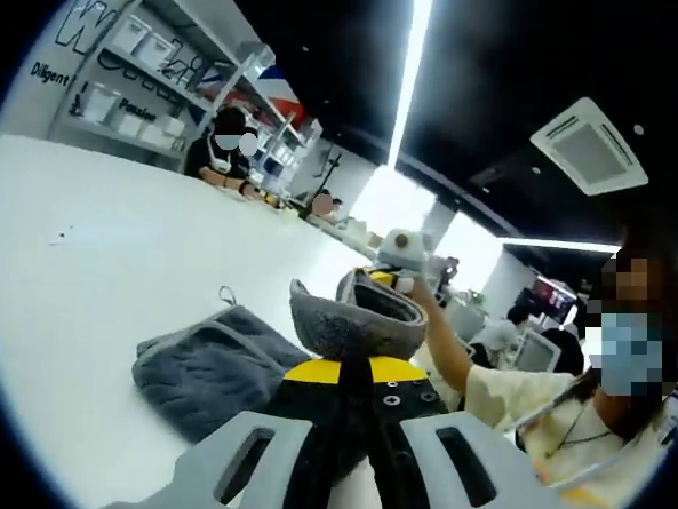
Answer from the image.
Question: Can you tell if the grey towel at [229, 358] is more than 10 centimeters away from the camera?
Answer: yes

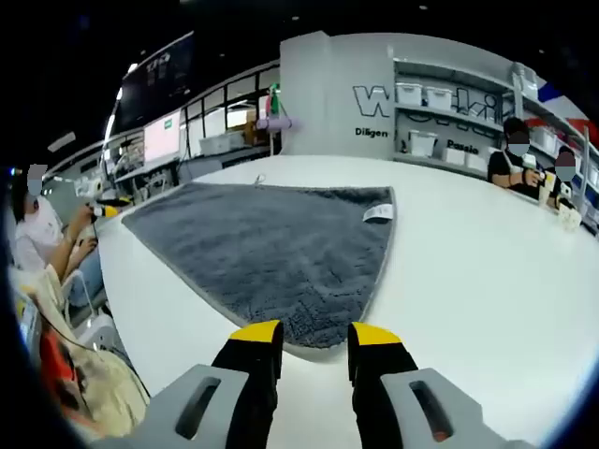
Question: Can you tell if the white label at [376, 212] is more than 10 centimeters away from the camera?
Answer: yes

